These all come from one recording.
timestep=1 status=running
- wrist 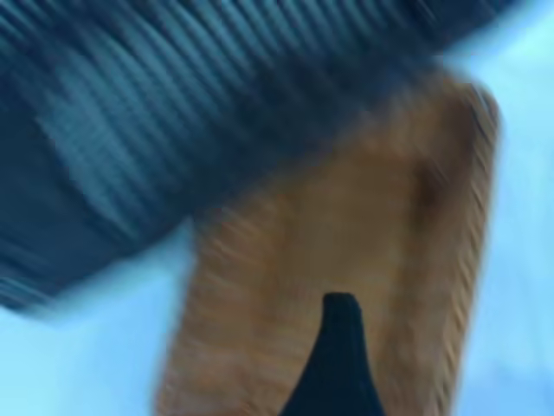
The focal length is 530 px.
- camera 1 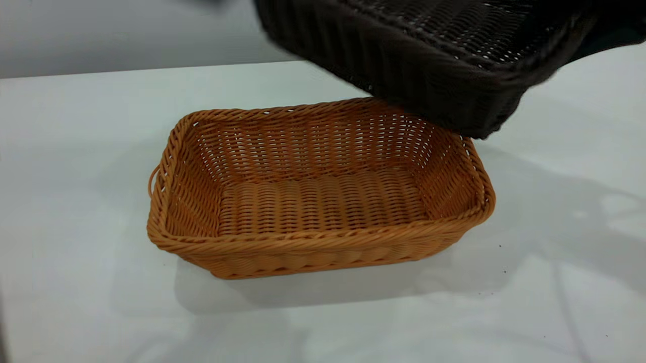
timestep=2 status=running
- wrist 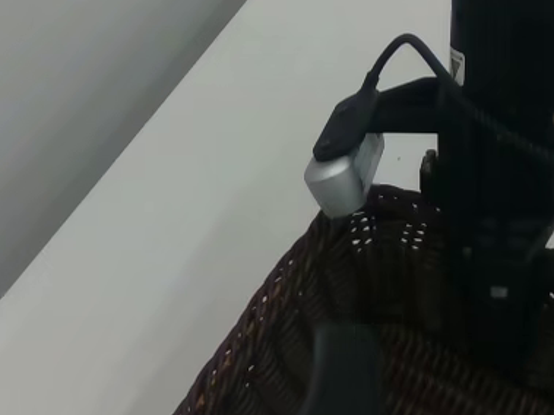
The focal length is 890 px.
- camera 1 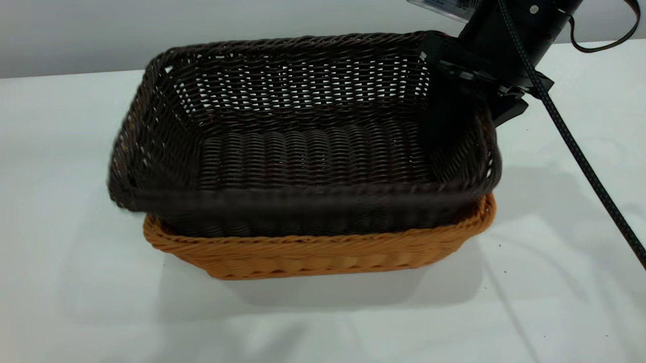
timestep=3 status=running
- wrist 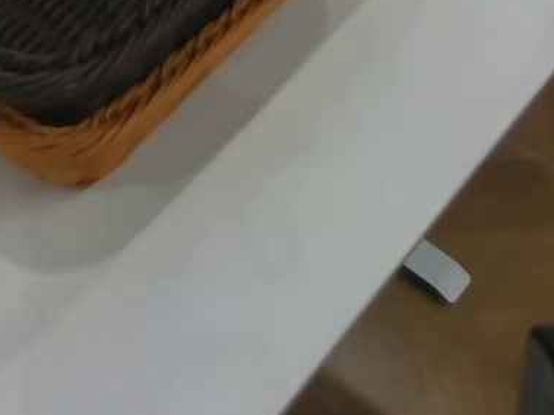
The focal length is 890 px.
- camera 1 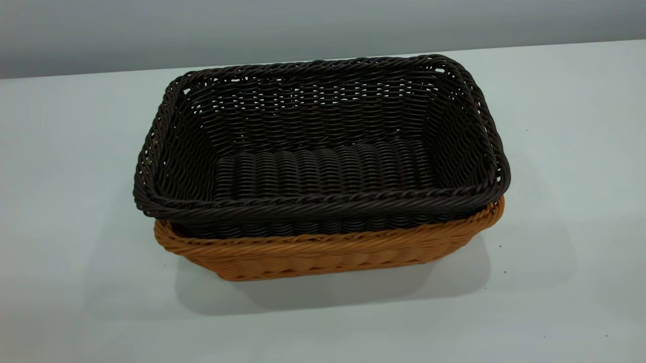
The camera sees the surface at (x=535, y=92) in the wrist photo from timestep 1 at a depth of 47.5cm.
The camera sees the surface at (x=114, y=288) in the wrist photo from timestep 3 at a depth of 44.2cm.
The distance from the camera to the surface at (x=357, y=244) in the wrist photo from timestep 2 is 58.5cm.
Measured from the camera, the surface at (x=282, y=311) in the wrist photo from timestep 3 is 44.0cm away.
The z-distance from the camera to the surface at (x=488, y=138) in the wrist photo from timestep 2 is 44.3cm.
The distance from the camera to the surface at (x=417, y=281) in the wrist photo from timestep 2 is 58.4cm.
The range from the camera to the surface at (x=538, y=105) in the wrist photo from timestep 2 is 42.4cm.
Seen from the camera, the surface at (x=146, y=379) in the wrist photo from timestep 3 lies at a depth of 42.1cm.
